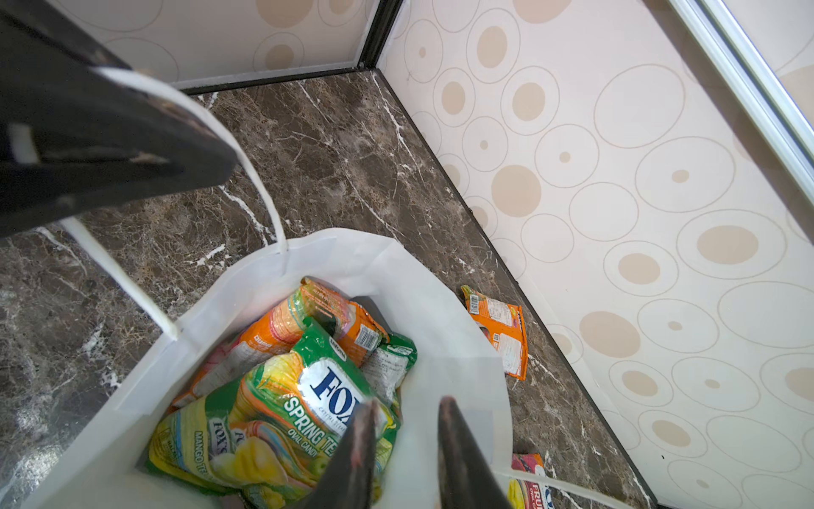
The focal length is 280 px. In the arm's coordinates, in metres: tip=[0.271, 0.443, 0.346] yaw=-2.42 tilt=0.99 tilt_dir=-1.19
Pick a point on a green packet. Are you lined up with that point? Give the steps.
Green packet: pixel (282, 397)
Spot straight below the gripper: (312, 404)
Error right in the image ≈ -0.022 m
Error up in the image ≈ 0.004 m
Image right, in the arm's axes = (cos(yaw), sin(yaw)) = (cos(-2.42), sin(-2.42)) = (-0.751, -0.661)
Image up, in the arm's axes = (-sin(yaw), cos(yaw)) = (0.661, -0.751)
Move = error right × image right + error up × image up = -0.022 × (-0.751, -0.661) + 0.004 × (0.661, -0.751) = (0.019, 0.012) m
New position = tip + move = (0.271, 0.443) + (0.019, 0.012) = (0.290, 0.455) m
Distance to move = √(0.019² + 0.012²) = 0.022 m
Lined up (within 0.02 m)? 0.022 ≥ 0.02, so no
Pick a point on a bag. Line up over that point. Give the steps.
Bag: pixel (454, 317)
Spot straight below the gripper: (312, 404)
Error right in the image ≈ 0.098 m
Error up in the image ≈ 0.059 m
Image right, in the arm's axes = (cos(yaw), sin(yaw)) = (cos(-2.42), sin(-2.42)) = (-0.751, -0.661)
Image up, in the arm's axes = (-sin(yaw), cos(yaw)) = (0.661, -0.751)
Move = error right × image right + error up × image up = 0.098 × (-0.751, -0.661) + 0.059 × (0.661, -0.751) = (-0.035, -0.109) m
New position = tip + move = (0.271, 0.443) + (-0.035, -0.109) = (0.236, 0.334) m
Distance to move = √((-0.035)² + (-0.109)²) = 0.114 m
Lined up to begin with (within 0.02 m)? 0.114 ≥ 0.02, so no
